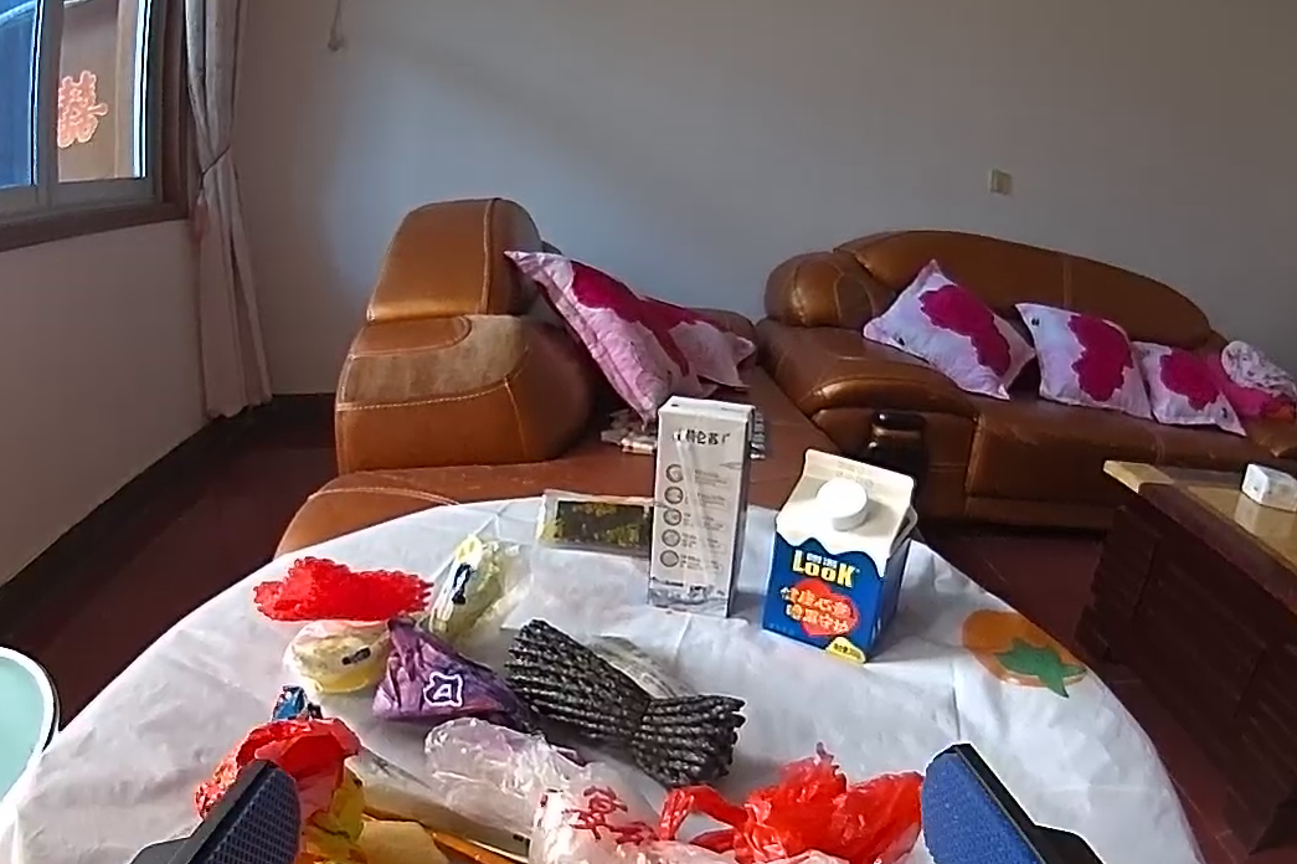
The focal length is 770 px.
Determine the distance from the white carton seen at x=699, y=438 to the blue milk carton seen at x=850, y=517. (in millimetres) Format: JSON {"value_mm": 100}
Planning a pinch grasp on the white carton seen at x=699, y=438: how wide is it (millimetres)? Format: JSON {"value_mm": 55}
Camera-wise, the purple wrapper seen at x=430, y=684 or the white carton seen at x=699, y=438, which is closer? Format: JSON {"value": "purple wrapper"}
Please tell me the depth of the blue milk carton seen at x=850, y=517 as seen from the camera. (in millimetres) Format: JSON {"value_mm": 419}
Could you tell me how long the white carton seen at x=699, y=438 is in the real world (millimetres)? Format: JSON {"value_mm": 136}
